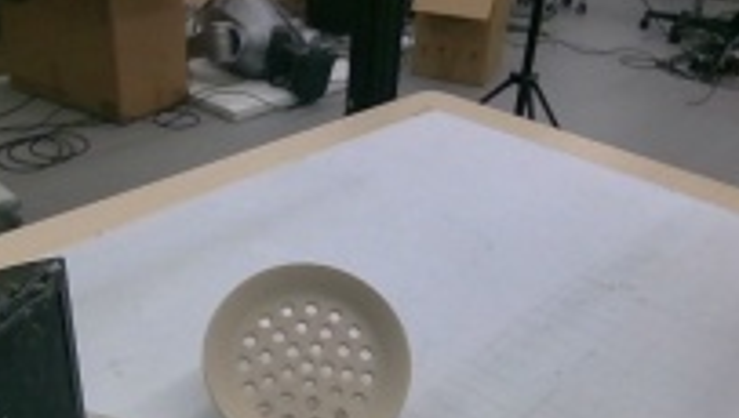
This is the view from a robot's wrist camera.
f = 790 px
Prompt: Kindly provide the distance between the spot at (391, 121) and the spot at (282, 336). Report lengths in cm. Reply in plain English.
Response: Roughly 43.2 cm in a straight line.

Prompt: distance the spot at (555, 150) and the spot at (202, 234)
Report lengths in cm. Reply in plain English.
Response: Best guess: 36.5 cm.

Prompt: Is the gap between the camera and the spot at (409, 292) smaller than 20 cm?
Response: No.

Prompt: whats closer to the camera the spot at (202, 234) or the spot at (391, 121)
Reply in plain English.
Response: The spot at (202, 234) is the nearer one.

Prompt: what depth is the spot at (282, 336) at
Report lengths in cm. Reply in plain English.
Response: I'd say 39.9 cm.

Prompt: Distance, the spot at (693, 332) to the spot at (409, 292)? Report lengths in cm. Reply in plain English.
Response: I'd say 18.0 cm.

